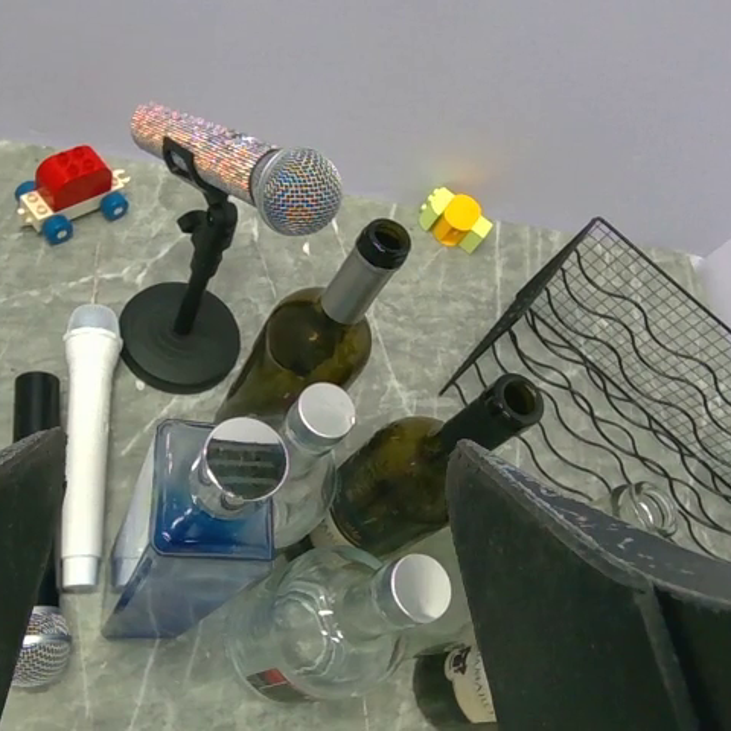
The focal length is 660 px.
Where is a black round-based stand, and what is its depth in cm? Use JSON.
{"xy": [177, 323], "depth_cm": 59.9}
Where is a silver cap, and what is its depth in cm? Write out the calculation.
Pixel: (244, 456)
Edge pixels: (203, 461), (287, 461)
Size in pixels = 287 - 203 = 84 px
Real size ≈ 3.2 cm
Distance from the camera = focal length * real size / size in pixels = 660 * 3.2 / 84 = 25.1 cm
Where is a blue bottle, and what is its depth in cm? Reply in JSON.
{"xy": [195, 536], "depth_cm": 26.8}
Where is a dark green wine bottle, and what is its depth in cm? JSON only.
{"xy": [389, 510], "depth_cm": 41.2}
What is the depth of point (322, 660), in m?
0.389
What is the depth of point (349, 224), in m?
0.771
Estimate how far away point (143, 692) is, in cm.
47.9
